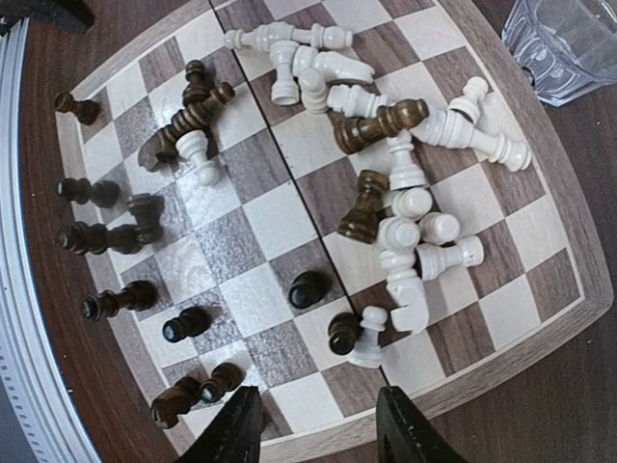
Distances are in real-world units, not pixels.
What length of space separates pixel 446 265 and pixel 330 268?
5.4 centimetres

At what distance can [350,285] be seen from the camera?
0.501ft

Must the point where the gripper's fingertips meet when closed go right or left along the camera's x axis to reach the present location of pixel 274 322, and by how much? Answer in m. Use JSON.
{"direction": "left", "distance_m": 0.021}

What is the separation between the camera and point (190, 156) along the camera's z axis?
153mm

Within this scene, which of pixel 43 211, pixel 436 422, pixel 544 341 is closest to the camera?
pixel 544 341

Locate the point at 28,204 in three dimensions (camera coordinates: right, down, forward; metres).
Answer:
(-0.255, -0.021, 0.215)

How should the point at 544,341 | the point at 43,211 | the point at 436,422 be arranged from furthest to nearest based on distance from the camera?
the point at 43,211 > the point at 436,422 > the point at 544,341

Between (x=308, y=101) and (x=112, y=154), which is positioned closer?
(x=308, y=101)

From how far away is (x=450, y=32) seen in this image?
0.490ft

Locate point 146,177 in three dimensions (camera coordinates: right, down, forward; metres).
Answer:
(-0.096, -0.029, 0.169)

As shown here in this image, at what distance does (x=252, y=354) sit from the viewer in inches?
6.25

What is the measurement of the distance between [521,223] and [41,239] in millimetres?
342

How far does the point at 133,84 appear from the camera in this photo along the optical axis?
17.3cm

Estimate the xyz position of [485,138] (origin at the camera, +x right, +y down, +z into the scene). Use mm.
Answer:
(80, -42, 135)

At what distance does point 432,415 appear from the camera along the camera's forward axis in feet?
0.478

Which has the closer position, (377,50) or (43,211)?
(377,50)

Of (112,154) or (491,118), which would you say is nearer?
(491,118)

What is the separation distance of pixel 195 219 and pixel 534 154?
7.21 inches

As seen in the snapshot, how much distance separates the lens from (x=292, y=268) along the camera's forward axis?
157 millimetres

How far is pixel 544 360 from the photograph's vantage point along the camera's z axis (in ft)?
0.529

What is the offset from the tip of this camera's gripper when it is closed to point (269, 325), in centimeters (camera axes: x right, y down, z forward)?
(-2.4, -0.6, 6.6)

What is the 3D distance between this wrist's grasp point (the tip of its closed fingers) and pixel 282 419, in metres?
0.082

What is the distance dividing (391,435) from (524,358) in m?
0.113

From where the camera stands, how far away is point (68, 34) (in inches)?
8.50

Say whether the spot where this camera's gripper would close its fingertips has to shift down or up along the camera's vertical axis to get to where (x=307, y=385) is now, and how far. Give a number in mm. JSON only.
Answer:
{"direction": "down", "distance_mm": 25}

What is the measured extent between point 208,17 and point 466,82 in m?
0.156

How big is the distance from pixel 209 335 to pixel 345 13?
193 millimetres
